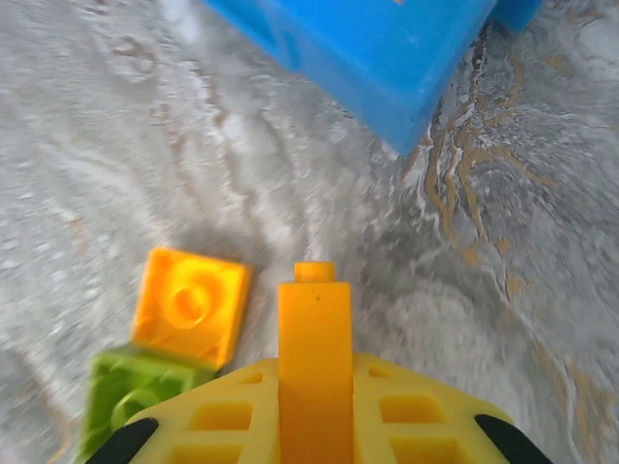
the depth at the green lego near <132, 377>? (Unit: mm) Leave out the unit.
112
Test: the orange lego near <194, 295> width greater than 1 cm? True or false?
true
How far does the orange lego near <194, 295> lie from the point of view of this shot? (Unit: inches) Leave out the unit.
4.7
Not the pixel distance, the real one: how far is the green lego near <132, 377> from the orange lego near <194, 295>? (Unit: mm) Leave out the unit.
30
